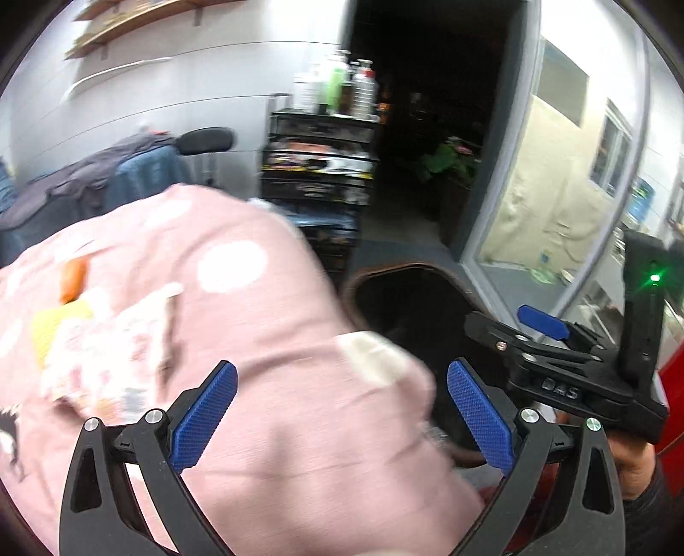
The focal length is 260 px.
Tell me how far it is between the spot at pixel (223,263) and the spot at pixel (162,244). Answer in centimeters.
Straight line: 9.6 centimeters.
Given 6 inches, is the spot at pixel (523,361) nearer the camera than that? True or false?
true
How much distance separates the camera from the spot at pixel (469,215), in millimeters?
The camera is 1549 millimeters from the spot at pixel (469,215).
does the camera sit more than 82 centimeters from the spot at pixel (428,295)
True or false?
false
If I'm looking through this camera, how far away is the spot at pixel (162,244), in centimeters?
Approximately 25.6 centimeters.
